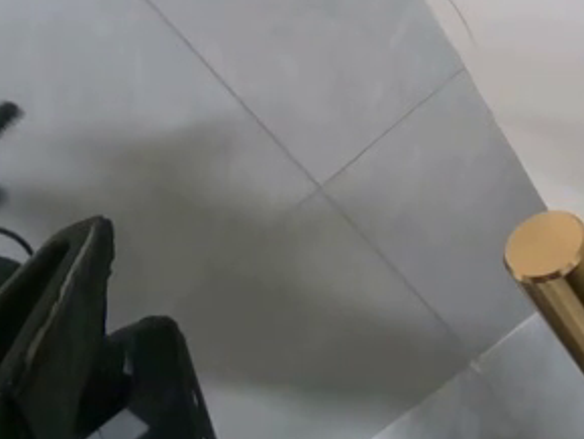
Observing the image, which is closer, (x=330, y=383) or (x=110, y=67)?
(x=110, y=67)

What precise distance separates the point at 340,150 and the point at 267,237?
0.412 feet

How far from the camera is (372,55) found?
2.074 feet

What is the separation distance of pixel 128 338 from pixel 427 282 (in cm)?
36.2

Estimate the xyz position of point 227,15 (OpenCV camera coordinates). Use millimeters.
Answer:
(-56, -177, 583)

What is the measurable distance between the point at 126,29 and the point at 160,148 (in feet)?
0.382

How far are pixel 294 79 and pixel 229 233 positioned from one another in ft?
0.596

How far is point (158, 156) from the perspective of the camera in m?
0.645

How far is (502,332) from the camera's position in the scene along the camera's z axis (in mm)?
893

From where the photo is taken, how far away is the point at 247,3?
57.9cm

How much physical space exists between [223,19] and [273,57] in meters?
0.058

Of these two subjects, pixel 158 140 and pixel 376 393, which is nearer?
pixel 158 140

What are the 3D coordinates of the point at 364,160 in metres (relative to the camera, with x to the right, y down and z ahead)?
(0.077, -0.062, 0.696)

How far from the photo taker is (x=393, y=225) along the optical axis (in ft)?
2.464

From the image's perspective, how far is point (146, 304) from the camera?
2.438 ft

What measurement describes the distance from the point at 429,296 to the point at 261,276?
0.223 meters

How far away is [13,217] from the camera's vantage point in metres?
0.648

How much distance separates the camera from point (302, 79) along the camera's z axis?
0.631m

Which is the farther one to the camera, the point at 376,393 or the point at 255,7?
the point at 376,393

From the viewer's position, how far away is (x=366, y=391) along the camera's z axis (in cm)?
89.8

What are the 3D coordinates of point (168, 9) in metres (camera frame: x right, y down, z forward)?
(-0.104, -0.178, 0.573)
